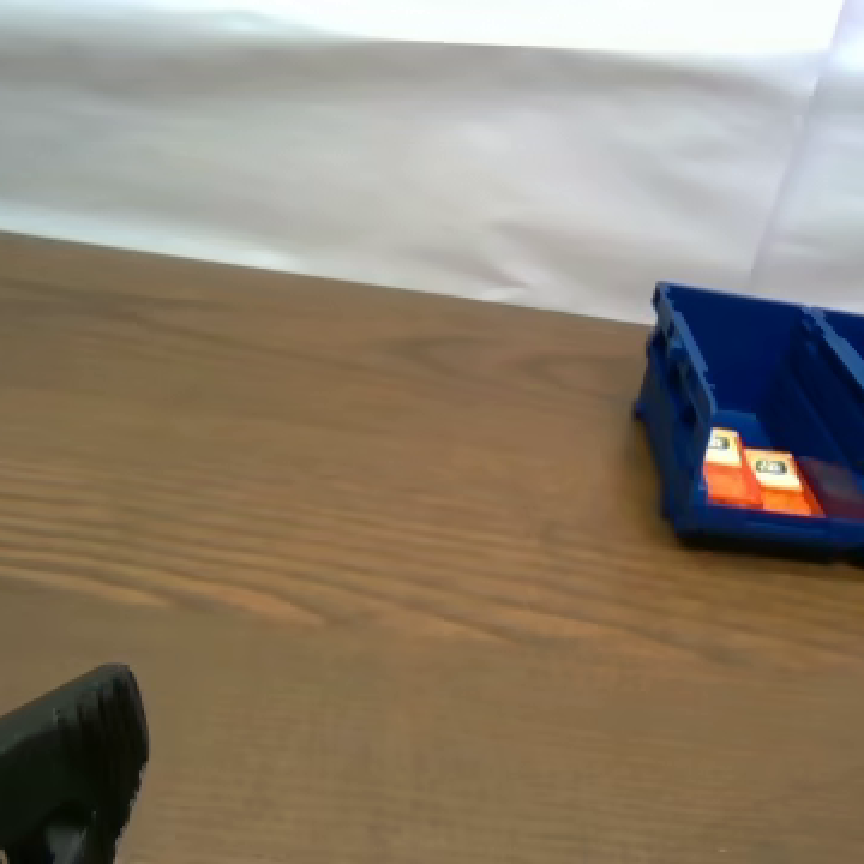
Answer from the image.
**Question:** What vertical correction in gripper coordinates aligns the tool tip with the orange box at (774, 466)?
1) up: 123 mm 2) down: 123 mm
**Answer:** 2

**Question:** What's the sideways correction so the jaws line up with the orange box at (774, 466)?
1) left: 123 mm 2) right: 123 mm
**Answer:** 2

